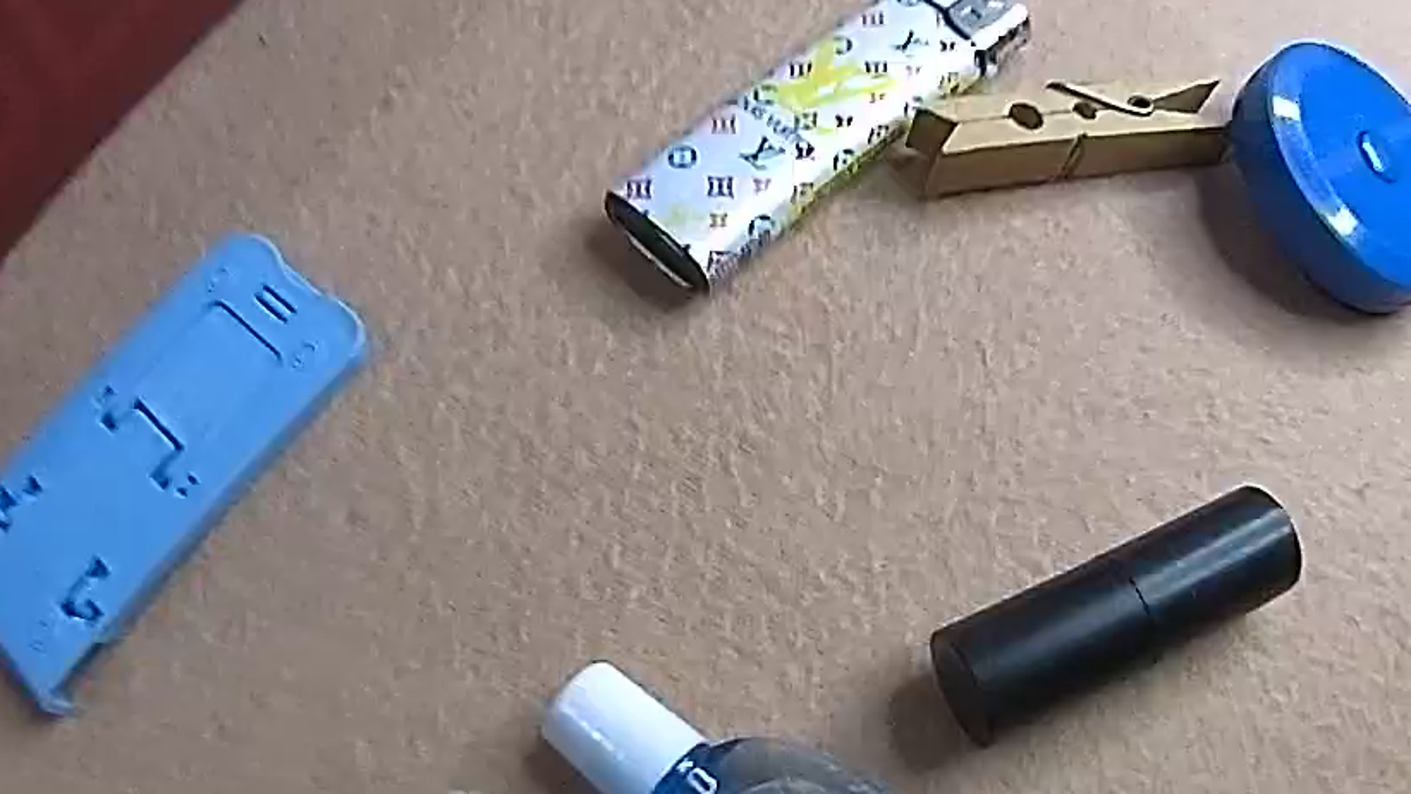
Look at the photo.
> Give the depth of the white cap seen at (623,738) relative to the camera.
Estimated at 0.126 metres.
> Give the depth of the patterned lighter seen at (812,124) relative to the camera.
Estimated at 0.155 metres.
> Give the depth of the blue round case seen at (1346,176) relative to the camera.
Estimated at 0.148 metres.
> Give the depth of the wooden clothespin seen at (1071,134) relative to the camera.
Estimated at 0.155 metres.
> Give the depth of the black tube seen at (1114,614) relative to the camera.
Estimated at 0.129 metres.
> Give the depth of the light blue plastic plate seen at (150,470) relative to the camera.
Estimated at 0.142 metres.
